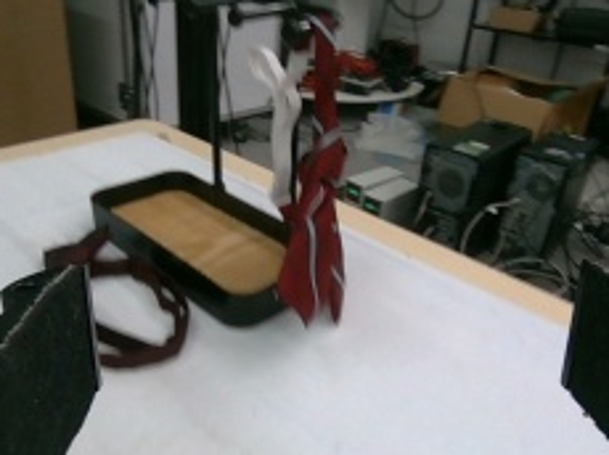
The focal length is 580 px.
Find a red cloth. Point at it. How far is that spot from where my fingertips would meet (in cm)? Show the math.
Where the fingertips would meet: pixel (315, 302), depth ≈ 11.2 cm
Red cloth: pixel (311, 279), depth ≈ 34.8 cm
Forward = object depth − fingertip depth = 34.8 − 11.2 = 23.6 cm
Right of the fingertips ≈ 1.6 cm
Down from the fingertips ≈ 0.0 cm
Total distance = √(forward² + right² + down²) = √(23.6² + 1.6² + 0.0²) = 23.7 cm
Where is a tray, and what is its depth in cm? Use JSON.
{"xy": [213, 242], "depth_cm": 46.1}
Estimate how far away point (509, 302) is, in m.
0.423
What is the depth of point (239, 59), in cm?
247.7
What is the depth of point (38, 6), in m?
1.841
